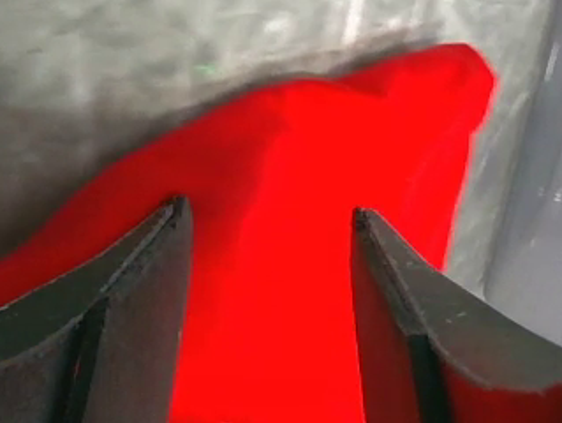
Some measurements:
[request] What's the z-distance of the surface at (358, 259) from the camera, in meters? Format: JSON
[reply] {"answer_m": 0.131}
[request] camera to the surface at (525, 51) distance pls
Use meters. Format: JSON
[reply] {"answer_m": 0.495}
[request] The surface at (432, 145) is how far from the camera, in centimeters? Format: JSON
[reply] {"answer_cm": 28.3}
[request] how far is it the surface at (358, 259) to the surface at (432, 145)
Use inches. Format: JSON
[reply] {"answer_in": 6.4}
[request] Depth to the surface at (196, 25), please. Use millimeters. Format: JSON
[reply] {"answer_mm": 173}
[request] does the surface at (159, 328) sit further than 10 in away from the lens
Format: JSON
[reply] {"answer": false}
